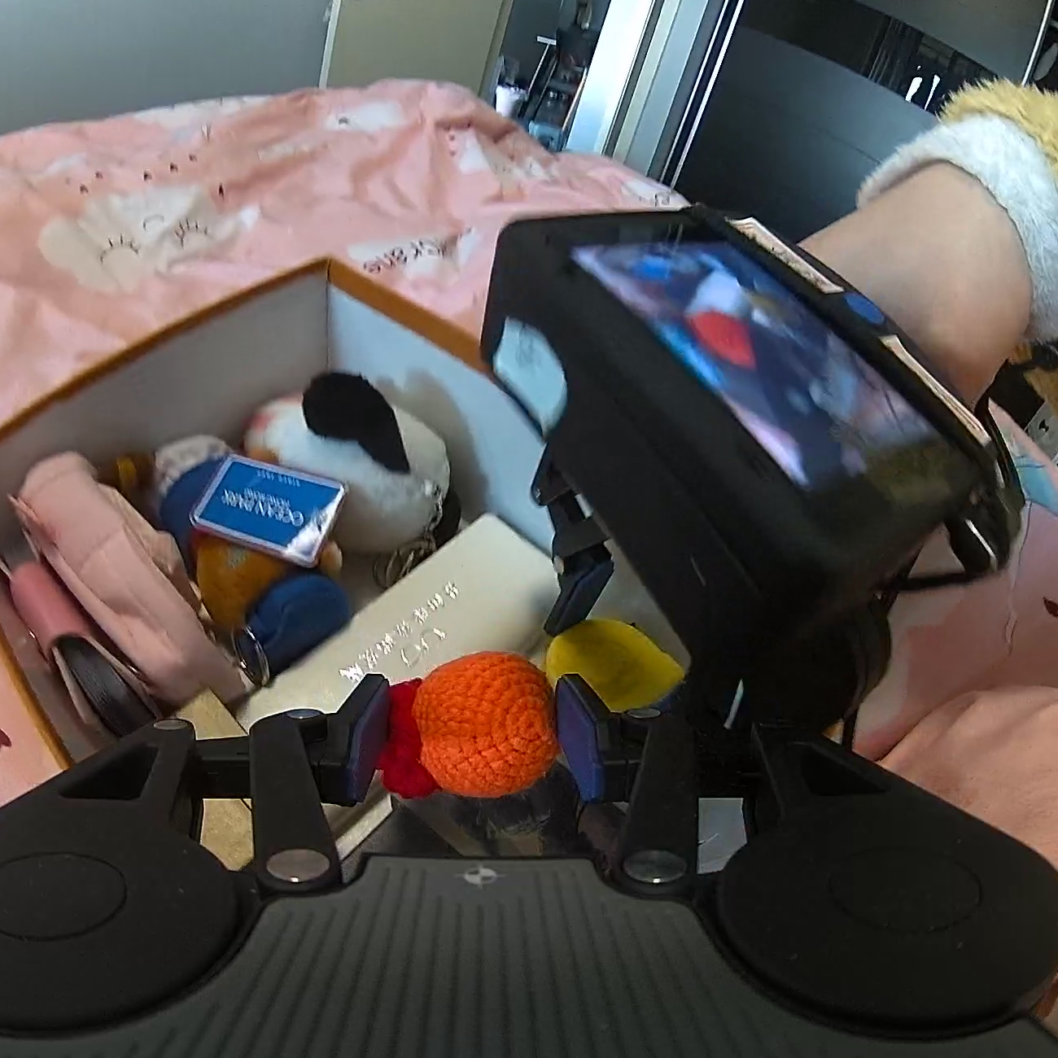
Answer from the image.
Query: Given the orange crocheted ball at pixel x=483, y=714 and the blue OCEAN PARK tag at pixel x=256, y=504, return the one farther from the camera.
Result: The blue OCEAN PARK tag
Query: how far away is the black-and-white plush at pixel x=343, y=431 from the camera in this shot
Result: 23.4 cm
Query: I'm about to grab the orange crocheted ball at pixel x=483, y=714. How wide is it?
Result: 3.0 cm
